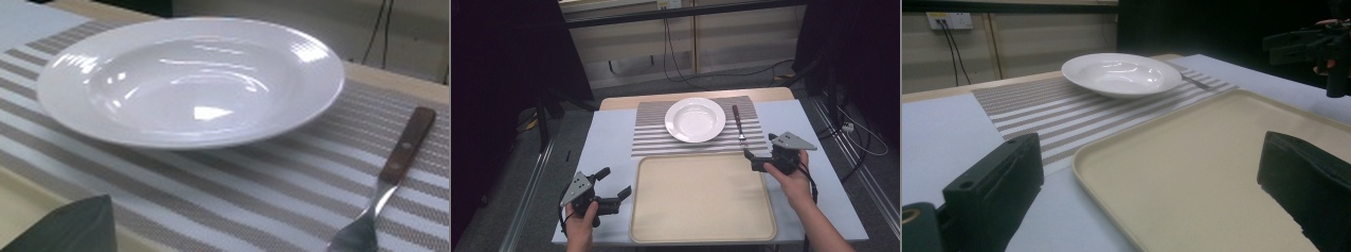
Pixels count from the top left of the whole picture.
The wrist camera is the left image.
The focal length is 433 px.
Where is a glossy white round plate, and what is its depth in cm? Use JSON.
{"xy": [191, 82], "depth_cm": 34.8}
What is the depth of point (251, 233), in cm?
22.5
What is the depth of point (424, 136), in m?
0.301
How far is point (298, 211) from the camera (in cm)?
23.9
